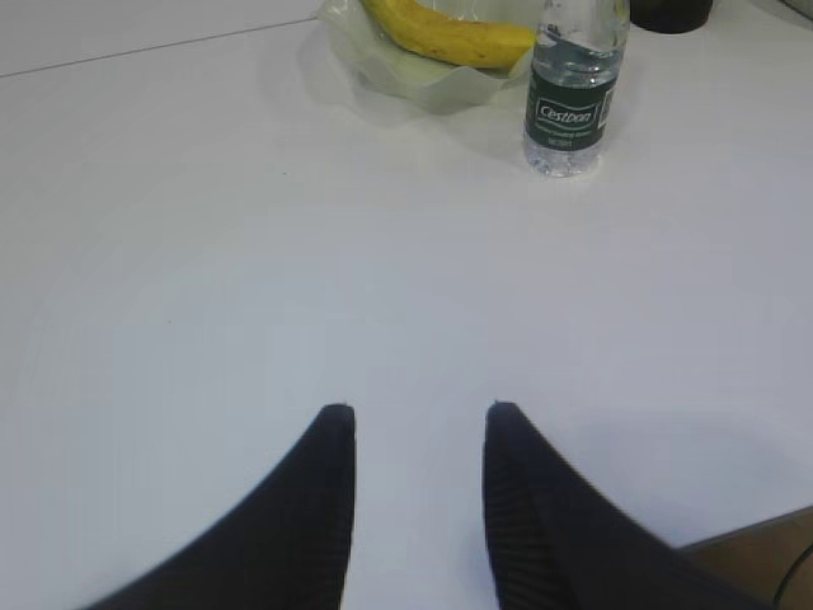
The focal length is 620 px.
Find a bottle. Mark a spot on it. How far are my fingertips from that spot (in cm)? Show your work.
Where the fingertips would meet: pixel (419, 448), depth: about 12.0 cm
Bottle: pixel (582, 32), depth: about 39.6 cm
Ahead = object depth - fingertip depth = 39.6 - 12.0 = 27.6 cm
Right of the fingertips: about 10.8 cm
Down from the fingertips: about -19.0 cm
Total distance = sqrt(ahead^2 + right^2 + down^2) = sqrt(27.6^2 + 10.8^2 + (-19.0)^2) = 35.2 cm
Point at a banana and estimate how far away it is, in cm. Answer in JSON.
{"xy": [419, 28], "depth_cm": 57.7}
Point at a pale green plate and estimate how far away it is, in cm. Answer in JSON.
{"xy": [379, 64], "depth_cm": 52.6}
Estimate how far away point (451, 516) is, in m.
0.327
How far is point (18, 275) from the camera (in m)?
0.455
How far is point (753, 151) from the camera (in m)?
0.489
